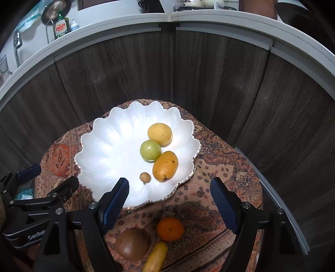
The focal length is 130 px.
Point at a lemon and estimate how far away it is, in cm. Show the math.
Position in the image: (159, 134)
Opposite edges: (150, 126), (171, 140)
Size in pixels = √((171 - 150)² + (140 - 126)²) = 25 px
Real size ≈ 6.1 cm
Depth = focal length × real size / size in pixels = 130 × 6.1 / 25 = 31.7 cm
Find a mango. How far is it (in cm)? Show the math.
Position in the image: (165, 166)
Opposite edges: (155, 179), (175, 154)
Size in pixels = √((175 - 155)² + (179 - 154)²) = 32 px
Real size ≈ 6.5 cm
Depth = focal length × real size / size in pixels = 130 × 6.5 / 32 = 26.4 cm
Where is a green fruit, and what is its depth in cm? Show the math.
Position in the image: (150, 150)
Opposite edges: (142, 157), (158, 143)
Size in pixels = √((158 - 142)² + (157 - 143)²) = 21 px
Real size ≈ 4.8 cm
Depth = focal length × real size / size in pixels = 130 × 4.8 / 21 = 29.7 cm
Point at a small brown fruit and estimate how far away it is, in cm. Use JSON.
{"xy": [145, 178], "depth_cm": 25.8}
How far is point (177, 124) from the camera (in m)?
0.320
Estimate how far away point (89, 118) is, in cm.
46.0
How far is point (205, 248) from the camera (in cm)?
17.9
